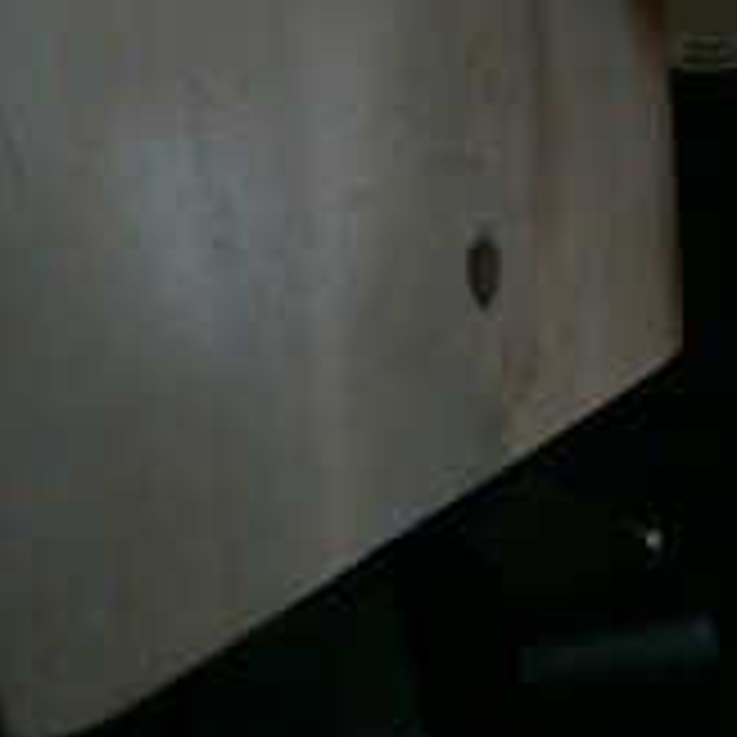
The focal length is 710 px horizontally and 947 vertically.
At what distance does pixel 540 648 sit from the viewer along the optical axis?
7.4cm

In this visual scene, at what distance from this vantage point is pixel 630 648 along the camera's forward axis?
0.248 feet

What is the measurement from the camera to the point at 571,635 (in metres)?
0.07

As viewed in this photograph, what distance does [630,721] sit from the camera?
0.248 ft
